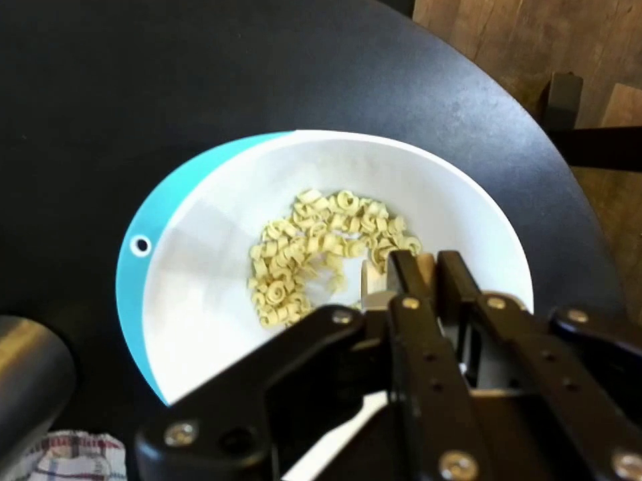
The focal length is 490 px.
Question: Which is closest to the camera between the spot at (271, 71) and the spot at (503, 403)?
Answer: the spot at (503, 403)

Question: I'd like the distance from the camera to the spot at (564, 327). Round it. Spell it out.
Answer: twelve centimetres

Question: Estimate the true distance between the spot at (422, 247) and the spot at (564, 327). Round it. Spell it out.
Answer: thirty-six centimetres

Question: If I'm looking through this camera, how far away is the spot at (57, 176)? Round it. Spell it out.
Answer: forty-nine centimetres

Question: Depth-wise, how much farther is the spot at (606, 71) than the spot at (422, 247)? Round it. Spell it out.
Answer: seventy-six centimetres

